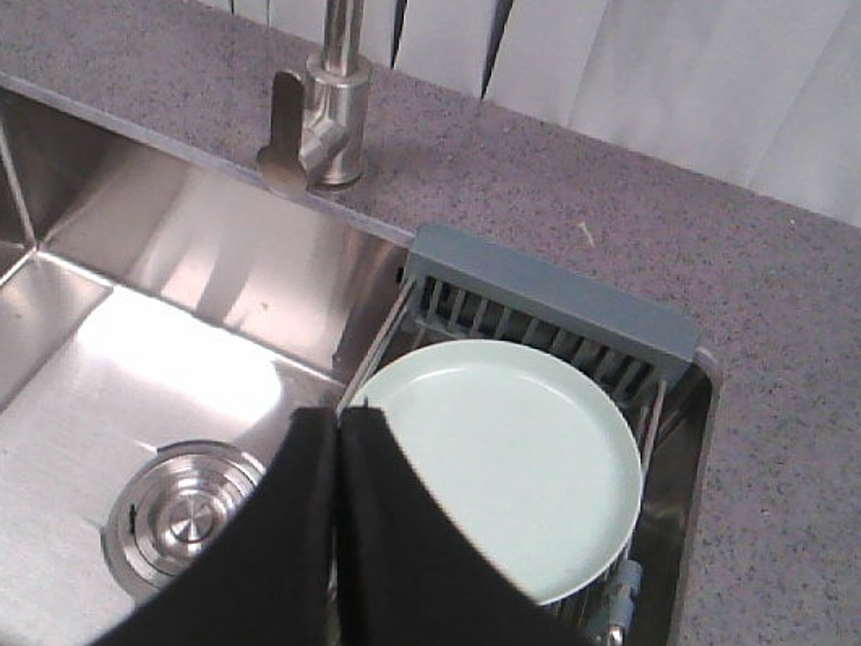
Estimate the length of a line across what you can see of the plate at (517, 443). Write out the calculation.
Physical size: about 17.3 cm
Endpoints: (435, 345), (614, 559)
Size in the image = sqrt((614 - 435)^2 + (559 - 345)^2) = 279 px
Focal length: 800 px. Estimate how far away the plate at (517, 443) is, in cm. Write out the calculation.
Distance from the camera = focal length * physical size / size in the image = 800 * 17.3 / 279 = 49.6 cm
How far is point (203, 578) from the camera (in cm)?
7.3
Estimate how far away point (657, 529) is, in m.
0.449
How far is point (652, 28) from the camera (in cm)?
57.8
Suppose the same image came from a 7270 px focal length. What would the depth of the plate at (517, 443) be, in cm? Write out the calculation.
Distance from the camera = focal length * physical size / size in the image = 7270 * 17.3 / 279 = 450.8 cm
